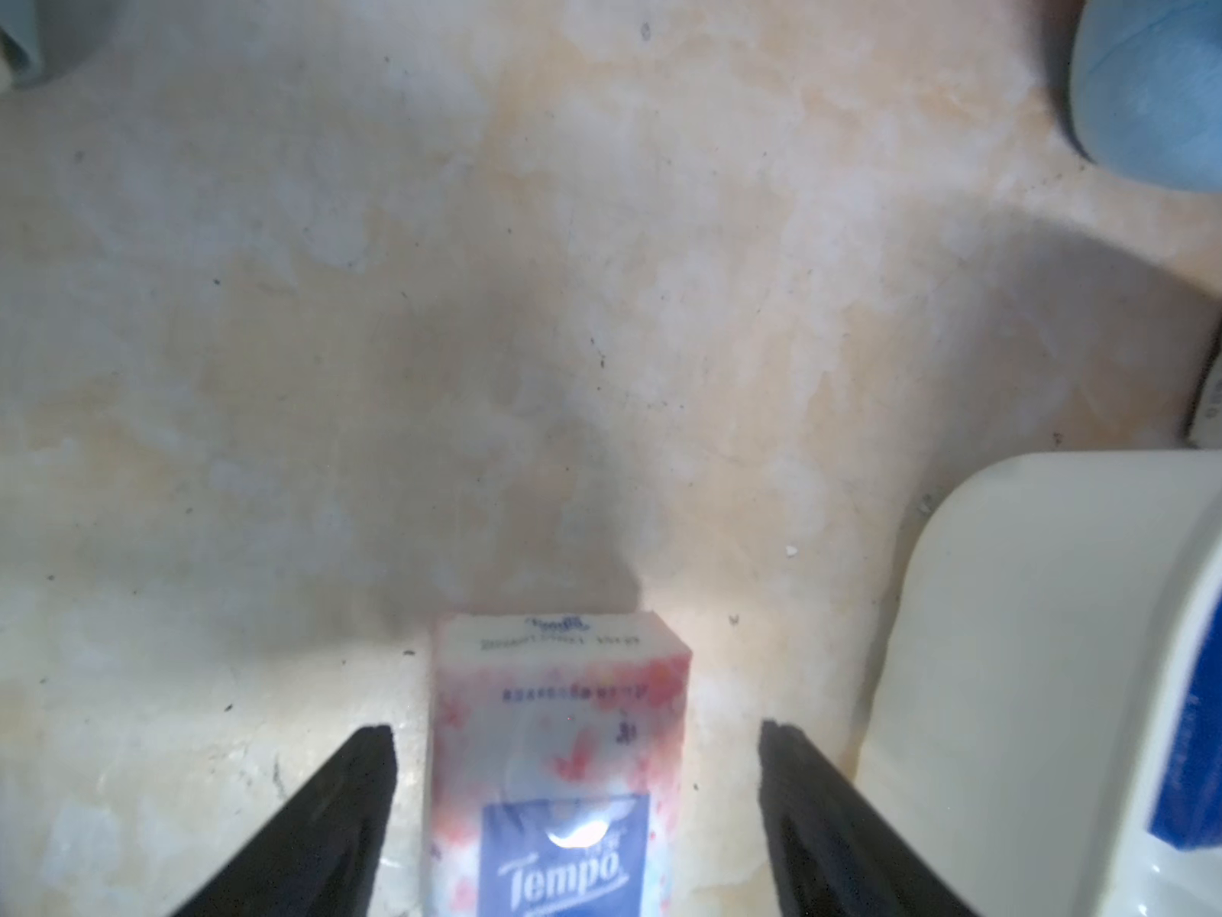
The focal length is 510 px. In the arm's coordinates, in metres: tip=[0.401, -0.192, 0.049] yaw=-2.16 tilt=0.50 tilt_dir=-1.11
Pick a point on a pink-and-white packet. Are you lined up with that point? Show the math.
Pink-and-white packet: at (560, 695)
Going straight down, the gripper lands at: (588, 751)
Offset right in the image ≈ -0.004 m
Offset up in the image ≈ 0.010 m
Image right, in the arm's axes = (cos(yaw), sin(yaw)) = (cos(-2.16), sin(-2.16)) = (-0.556, -0.831)
Image up, in the arm's axes = (-sin(yaw), cos(yaw)) = (0.831, -0.556)
Move = offset right × image right + offset up × image up = -0.004 × (-0.556, -0.831) + 0.010 × (0.831, -0.556) = (0.011, -0.002) m
Target = tip + move = (0.401, -0.192) + (0.011, -0.002) = (0.412, -0.194) m
Length of the move = √(0.011² + (-0.002)²) = 0.011 m
Lined up (within 0.02 m)? 0.011 < 0.02, so yes
